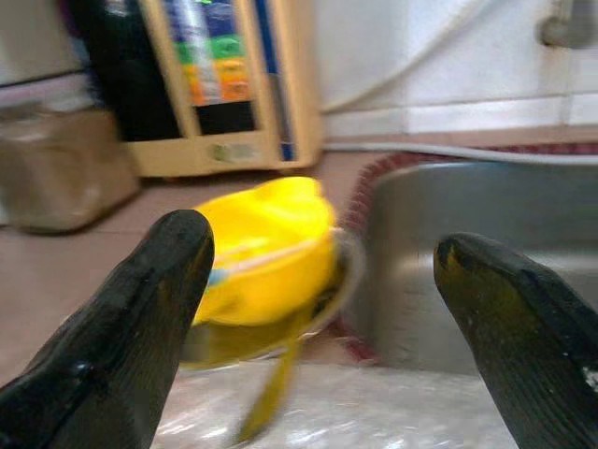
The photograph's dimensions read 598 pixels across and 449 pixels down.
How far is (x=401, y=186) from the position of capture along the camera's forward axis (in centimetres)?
45.2

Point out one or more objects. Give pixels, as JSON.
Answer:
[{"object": "yellow plastic bowl", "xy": [266, 247]}]

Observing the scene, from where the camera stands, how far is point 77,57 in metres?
0.400

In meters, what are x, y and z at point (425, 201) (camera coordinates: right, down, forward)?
(0.153, -0.027, 0.465)

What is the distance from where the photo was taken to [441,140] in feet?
1.598

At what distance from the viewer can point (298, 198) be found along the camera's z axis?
0.908 ft

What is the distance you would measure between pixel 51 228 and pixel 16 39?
0.178 metres

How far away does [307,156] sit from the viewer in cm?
40.7

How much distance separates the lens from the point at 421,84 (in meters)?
0.491

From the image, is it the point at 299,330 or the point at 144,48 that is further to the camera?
the point at 144,48

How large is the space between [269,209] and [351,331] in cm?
11.0

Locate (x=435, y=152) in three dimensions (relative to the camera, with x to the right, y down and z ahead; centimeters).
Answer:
(16.1, -8.5, 44.9)

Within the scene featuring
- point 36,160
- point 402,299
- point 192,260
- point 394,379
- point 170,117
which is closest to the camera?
point 192,260

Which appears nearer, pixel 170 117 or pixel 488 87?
pixel 170 117

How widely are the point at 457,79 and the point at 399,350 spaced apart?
34.2 cm

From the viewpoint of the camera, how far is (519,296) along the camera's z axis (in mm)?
69

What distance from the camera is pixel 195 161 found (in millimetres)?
426

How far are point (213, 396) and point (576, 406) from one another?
0.447ft
